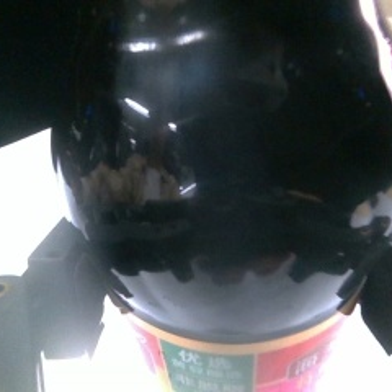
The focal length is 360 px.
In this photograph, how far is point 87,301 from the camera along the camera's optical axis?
0.07 m

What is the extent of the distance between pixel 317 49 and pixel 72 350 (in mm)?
68

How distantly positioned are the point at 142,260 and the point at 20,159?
0.41 metres

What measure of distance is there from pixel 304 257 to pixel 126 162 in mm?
27

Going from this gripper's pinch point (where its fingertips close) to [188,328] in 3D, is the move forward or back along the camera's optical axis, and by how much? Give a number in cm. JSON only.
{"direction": "back", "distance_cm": 5.7}

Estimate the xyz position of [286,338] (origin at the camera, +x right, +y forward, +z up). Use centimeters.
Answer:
(1.5, 5.7, -2.3)

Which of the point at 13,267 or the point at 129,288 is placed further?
the point at 13,267

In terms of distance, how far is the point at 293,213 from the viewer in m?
0.04

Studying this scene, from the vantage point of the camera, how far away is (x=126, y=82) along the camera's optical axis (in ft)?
0.14

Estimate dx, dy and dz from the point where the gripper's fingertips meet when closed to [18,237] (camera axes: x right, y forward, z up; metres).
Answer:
(-0.155, 0.181, -0.028)

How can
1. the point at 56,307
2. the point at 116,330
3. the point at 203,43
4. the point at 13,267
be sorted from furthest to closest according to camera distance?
1. the point at 13,267
2. the point at 116,330
3. the point at 56,307
4. the point at 203,43

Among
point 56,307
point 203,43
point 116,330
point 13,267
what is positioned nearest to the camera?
point 203,43

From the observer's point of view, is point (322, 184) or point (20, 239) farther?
point (20, 239)

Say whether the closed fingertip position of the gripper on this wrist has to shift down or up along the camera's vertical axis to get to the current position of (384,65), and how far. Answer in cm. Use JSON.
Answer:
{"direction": "up", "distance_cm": 2.2}

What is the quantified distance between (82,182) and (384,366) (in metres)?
0.20

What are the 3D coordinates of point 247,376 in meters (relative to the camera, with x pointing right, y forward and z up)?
(0.009, 0.060, -0.031)

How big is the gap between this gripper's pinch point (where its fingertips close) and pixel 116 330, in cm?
13.7

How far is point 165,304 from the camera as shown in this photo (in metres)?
0.05

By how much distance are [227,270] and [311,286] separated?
1.4 cm

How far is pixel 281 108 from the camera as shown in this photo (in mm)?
40

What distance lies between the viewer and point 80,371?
0.19 meters

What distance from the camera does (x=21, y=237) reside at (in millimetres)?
293

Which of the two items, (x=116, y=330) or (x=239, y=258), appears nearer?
(x=239, y=258)

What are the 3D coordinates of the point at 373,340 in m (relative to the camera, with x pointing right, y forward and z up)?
(0.098, 0.195, -0.080)

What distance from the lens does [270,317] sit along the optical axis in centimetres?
5.3

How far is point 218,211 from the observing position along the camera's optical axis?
0.04 m

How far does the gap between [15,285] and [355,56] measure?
0.203ft
